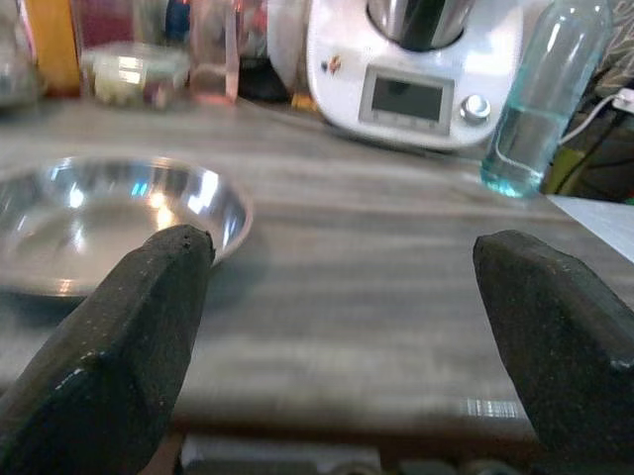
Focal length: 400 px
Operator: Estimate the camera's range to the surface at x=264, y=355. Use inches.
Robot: approximately 7.8 inches
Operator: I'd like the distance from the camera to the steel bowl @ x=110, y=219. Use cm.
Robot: approximately 26.8 centimeters
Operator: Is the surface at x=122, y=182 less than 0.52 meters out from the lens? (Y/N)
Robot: Y
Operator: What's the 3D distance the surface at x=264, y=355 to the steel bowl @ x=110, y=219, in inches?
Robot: approximately 5.9 inches
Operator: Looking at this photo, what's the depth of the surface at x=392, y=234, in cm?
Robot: approximately 33.1 centimeters
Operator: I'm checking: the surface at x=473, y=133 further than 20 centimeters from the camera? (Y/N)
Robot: Y
